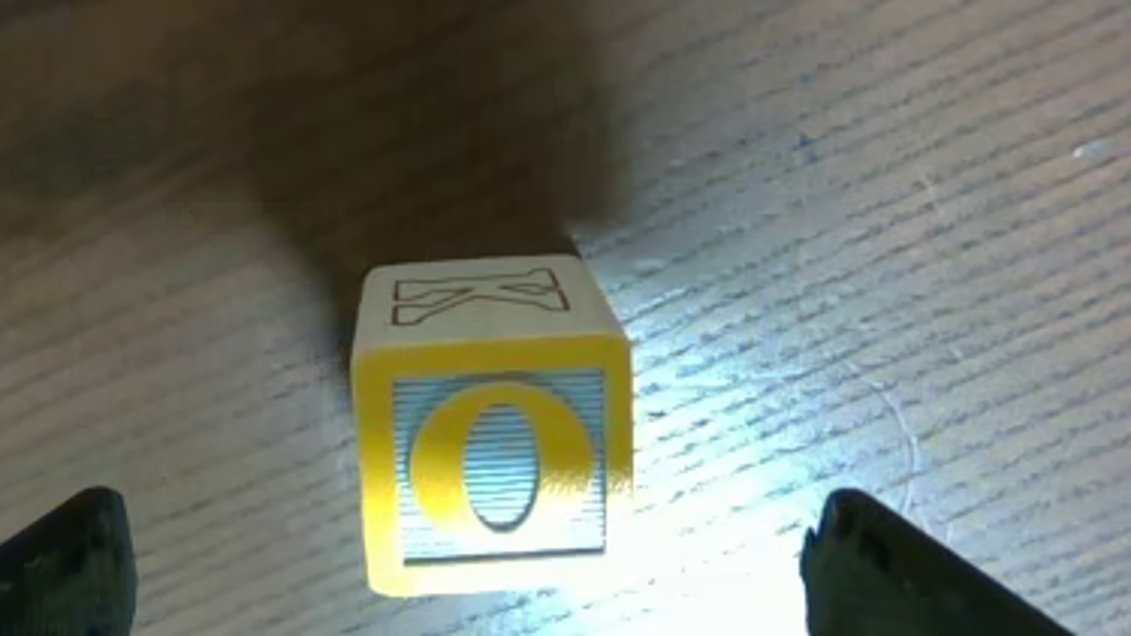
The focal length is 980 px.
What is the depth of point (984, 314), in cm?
13.6
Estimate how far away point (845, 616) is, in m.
0.083
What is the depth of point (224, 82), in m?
0.124
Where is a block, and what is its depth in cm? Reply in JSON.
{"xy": [493, 348], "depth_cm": 10.2}
